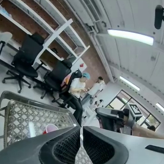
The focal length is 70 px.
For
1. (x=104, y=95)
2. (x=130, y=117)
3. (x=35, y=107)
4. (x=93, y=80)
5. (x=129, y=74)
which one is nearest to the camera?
(x=130, y=117)

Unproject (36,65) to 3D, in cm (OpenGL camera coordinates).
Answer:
(-159.0, 61.8, -225.4)

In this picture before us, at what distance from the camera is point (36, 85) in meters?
1.695

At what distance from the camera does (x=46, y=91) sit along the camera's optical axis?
70.97 inches

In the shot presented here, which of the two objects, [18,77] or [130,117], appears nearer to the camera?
[130,117]

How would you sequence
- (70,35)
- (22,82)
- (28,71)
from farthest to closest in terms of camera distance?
(70,35)
(22,82)
(28,71)

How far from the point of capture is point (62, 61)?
6.613 ft

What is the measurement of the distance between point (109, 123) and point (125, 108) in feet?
0.280

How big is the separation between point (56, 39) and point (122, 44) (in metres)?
2.249

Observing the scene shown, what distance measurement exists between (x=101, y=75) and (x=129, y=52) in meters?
2.500

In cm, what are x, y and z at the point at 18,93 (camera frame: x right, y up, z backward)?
(-121.6, -18.0, -107.8)

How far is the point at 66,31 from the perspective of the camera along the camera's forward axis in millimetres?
2176

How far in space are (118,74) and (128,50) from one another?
7.488 feet

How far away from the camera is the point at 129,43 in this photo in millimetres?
2008

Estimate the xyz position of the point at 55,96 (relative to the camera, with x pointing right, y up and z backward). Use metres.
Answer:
(-0.832, -0.441, -2.087)

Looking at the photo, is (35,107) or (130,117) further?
(35,107)

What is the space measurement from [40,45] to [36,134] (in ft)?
5.936

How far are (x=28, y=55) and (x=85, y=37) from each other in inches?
90.07

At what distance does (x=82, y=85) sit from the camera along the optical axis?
1.784m

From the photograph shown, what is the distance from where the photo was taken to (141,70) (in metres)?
2.392

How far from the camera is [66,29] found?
2.058 metres

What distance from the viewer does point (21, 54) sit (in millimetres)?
1193

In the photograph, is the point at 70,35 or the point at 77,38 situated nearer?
the point at 77,38
